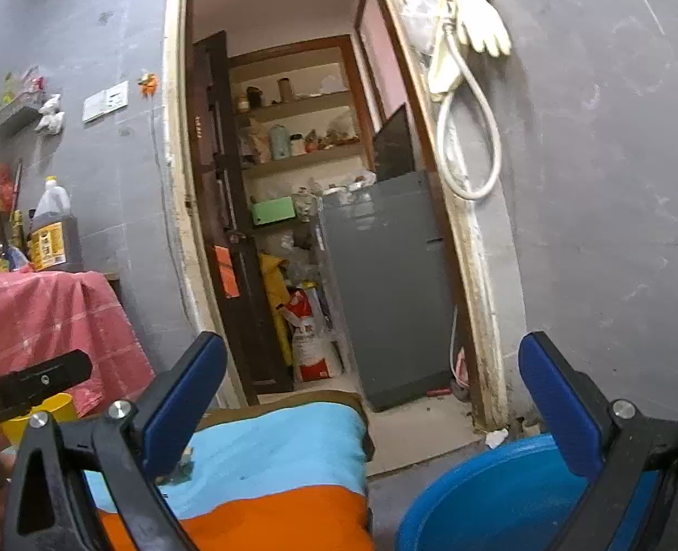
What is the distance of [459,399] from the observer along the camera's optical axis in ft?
3.811

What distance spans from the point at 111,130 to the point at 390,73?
1.340 metres

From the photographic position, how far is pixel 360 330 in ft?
3.963

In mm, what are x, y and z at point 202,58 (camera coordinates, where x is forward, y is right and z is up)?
(1507, -802, 1181)

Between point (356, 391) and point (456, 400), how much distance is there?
463mm

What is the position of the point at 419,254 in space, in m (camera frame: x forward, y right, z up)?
(1.208, 0.293, 0.075)

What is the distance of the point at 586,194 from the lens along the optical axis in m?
0.499

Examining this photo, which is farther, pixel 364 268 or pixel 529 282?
pixel 364 268

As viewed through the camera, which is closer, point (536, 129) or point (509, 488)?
point (509, 488)

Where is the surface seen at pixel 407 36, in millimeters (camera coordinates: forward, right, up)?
(792, 188, 688)

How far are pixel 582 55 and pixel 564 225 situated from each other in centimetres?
35.4

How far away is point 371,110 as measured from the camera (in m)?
1.948

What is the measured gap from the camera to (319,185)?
6.815 ft

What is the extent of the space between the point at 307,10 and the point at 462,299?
205.9 centimetres

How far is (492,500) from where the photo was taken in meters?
0.309

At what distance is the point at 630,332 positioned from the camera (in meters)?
0.443

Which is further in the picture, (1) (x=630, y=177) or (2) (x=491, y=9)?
(2) (x=491, y=9)

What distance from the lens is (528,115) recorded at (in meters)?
0.597

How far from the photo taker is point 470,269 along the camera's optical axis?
858 mm

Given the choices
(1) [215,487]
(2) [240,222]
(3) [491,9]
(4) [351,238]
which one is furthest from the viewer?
(2) [240,222]

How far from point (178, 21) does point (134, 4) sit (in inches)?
9.41

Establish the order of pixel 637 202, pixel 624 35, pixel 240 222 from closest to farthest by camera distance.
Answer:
1. pixel 624 35
2. pixel 637 202
3. pixel 240 222

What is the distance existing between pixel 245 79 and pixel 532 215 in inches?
82.31
